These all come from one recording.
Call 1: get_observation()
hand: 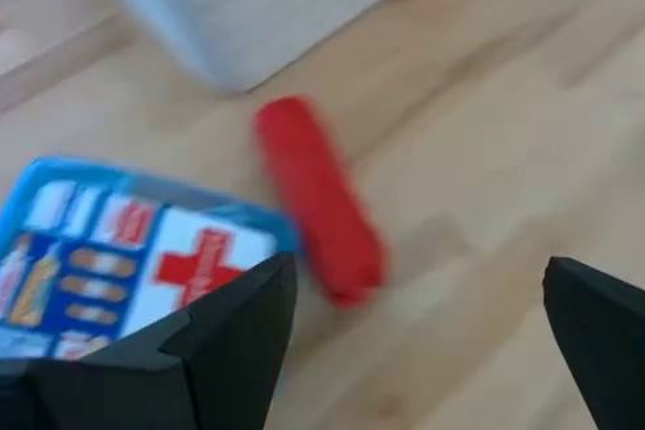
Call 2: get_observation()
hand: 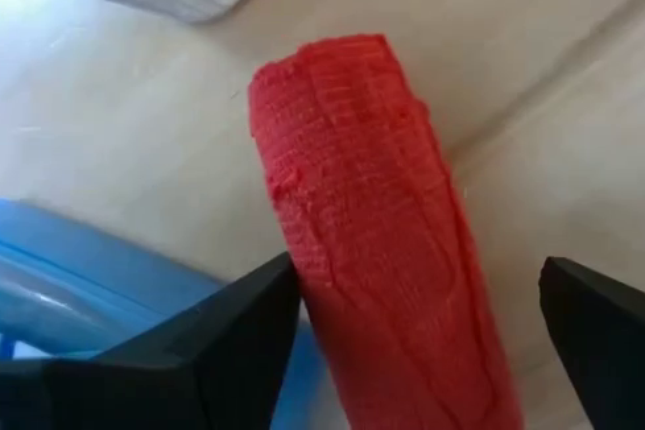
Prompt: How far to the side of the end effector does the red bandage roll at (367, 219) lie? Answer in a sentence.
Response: In the left-right direction, the red bandage roll at (367, 219) is displaced from the claw by 0.013m left.

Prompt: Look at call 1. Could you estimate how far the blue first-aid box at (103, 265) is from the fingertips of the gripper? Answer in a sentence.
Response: The distance separating the blue first-aid box at (103, 265) from the fingertips is 0.158m.

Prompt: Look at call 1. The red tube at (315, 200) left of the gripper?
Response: Yep.

